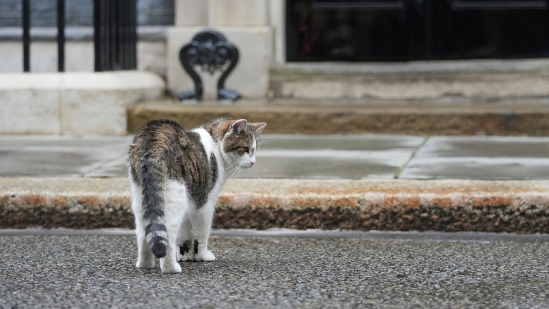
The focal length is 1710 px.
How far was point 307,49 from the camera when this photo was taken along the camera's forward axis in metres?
16.7

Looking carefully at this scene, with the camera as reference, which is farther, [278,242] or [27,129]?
[27,129]

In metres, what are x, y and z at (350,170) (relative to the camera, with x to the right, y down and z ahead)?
(0.48, 0.10, 10.69)

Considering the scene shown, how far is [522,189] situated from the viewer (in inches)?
349

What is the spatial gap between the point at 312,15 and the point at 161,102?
5.77 ft

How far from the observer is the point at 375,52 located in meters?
16.5

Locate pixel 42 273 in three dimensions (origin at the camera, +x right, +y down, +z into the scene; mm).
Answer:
(-939, 483, 6902)

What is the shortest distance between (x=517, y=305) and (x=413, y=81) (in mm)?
10032

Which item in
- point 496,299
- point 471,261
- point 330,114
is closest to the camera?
point 496,299

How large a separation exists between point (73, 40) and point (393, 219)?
827cm

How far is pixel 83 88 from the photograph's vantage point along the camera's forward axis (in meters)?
14.8

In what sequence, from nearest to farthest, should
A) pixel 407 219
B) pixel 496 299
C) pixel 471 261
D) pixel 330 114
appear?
pixel 496 299 → pixel 471 261 → pixel 407 219 → pixel 330 114

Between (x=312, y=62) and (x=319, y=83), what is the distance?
626 millimetres

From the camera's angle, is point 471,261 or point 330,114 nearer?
point 471,261

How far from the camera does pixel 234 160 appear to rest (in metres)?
7.89

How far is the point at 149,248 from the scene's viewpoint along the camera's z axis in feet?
22.6

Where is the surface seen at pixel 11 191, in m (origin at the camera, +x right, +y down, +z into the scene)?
(-1.41, 0.20, 9.14)

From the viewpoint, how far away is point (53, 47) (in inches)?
653

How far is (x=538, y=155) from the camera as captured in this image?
1179 cm

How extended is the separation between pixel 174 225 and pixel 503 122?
7495mm

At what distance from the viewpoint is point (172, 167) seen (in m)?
6.95

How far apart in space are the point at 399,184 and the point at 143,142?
2645 mm

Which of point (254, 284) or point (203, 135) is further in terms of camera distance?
point (203, 135)
